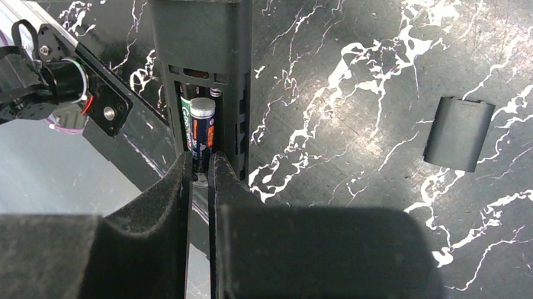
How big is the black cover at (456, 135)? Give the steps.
Actual span ≈ 6.4 cm
Edge pixels: (447, 167), (468, 100)
Span in the image = sqrt((468 - 447)^2 + (167 - 100)^2) = 70 px
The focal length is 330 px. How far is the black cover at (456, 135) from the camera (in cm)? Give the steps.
Distance from the camera = focal length * actual span / span in the image = 330 * 6.4 / 70 = 30.2 cm
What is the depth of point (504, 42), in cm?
26.5
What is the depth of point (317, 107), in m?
0.346
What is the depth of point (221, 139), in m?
0.140
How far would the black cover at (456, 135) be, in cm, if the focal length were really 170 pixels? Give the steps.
Distance from the camera = focal length * actual span / span in the image = 170 * 6.4 / 70 = 15.5 cm
